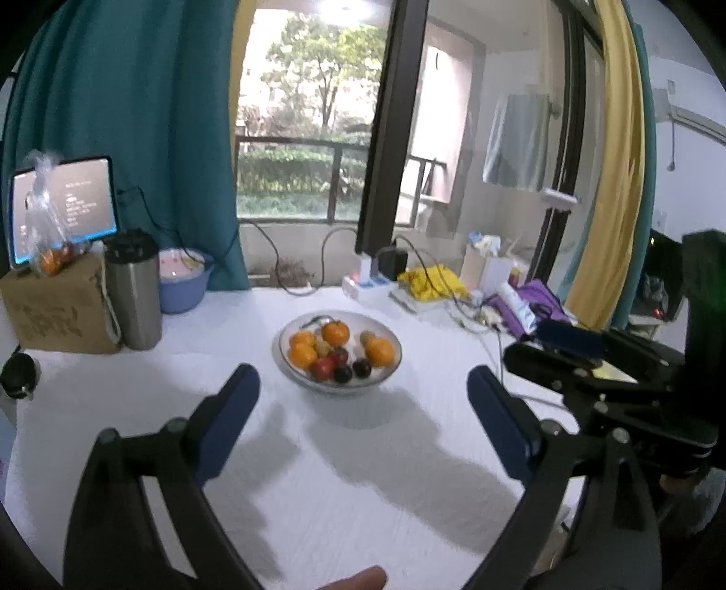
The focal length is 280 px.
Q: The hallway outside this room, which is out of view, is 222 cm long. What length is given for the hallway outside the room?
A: The hallway is given as 222 cm long.
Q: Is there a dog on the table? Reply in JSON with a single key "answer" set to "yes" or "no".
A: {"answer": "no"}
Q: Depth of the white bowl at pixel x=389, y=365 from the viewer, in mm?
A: About 380 millimetres.
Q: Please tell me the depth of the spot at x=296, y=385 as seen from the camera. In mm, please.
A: About 346 millimetres.
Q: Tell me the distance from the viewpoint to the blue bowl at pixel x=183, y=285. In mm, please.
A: About 387 millimetres.
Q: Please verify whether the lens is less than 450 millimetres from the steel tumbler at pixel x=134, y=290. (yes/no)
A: Yes.
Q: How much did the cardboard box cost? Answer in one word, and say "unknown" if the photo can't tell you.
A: Unknown
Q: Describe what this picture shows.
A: A plate of mixed fruit sits on a white-covered table by a window with teal and yellow curtains, with dark robotic gripper parts in the foreground.
